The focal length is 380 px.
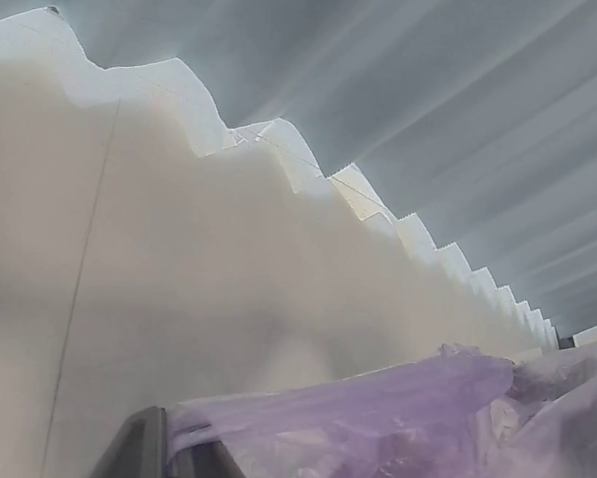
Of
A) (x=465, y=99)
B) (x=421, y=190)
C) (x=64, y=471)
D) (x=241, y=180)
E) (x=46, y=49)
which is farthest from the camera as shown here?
(x=421, y=190)

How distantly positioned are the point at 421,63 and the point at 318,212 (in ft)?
0.938

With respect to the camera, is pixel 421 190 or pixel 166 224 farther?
pixel 421 190

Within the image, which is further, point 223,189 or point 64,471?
point 223,189

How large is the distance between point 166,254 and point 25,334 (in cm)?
17.8

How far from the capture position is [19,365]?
0.242 metres

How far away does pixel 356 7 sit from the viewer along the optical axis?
0.385 meters

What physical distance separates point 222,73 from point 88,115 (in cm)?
19.8

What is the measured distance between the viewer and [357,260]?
69.0cm

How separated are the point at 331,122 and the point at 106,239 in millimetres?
424

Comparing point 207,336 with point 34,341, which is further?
point 207,336

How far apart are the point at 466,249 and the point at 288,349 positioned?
28.12 inches

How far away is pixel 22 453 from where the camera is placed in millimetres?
219

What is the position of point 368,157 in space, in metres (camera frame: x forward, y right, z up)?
(0.751, 0.141, 0.154)

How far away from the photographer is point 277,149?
0.655 metres

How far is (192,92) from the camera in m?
0.551

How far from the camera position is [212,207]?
483 mm

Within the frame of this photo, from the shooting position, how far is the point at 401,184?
757 mm

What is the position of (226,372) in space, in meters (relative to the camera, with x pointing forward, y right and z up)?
(0.398, -0.072, -0.147)

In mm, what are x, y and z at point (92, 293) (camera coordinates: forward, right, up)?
(317, -190, -55)

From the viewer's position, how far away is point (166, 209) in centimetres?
42.4

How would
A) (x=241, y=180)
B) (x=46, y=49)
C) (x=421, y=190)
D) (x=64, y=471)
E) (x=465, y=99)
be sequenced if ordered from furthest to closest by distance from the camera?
(x=421, y=190) > (x=465, y=99) > (x=241, y=180) > (x=46, y=49) > (x=64, y=471)

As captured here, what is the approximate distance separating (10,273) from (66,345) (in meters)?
0.084
